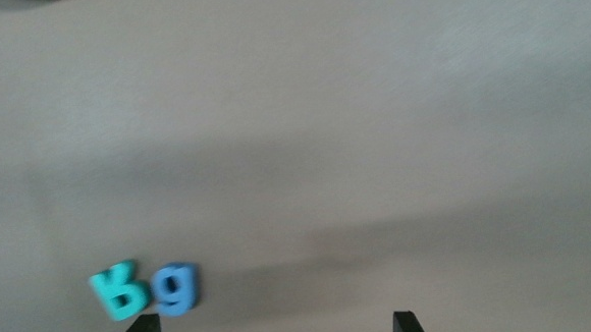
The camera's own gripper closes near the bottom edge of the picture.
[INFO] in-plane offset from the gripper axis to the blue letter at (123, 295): left 10.6 centimetres, down 3.0 centimetres
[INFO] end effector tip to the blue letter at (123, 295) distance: 14.2 centimetres
